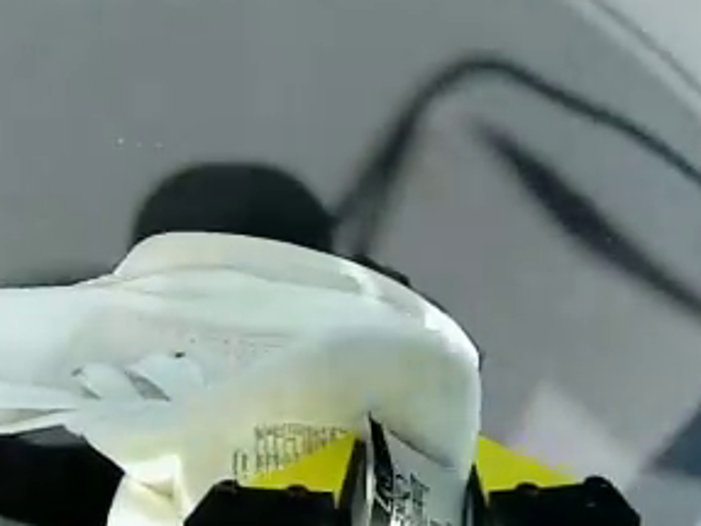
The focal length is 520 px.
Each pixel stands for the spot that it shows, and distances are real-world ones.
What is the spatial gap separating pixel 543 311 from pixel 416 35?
129 mm

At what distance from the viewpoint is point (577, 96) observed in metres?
0.209

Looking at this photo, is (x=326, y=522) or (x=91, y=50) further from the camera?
(x=91, y=50)

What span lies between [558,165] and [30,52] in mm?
221

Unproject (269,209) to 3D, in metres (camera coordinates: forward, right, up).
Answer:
(0.183, -0.029, 0.019)

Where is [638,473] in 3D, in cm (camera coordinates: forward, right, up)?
(24.7, 16.2, -12.3)

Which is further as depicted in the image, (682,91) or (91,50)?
(682,91)

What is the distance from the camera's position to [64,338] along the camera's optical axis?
0.496 feet

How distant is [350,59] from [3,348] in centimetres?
16.3

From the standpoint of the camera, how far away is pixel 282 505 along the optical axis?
8.2 centimetres

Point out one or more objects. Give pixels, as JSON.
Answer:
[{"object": "shoe tongue", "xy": [352, 329]}]

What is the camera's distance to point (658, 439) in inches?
9.74

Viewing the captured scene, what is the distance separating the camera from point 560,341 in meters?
0.221

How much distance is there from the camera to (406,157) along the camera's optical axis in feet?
0.635

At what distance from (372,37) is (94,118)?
108 mm

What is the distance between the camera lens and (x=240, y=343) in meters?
0.147

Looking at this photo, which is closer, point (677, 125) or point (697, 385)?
point (677, 125)

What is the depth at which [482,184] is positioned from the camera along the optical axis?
0.202m
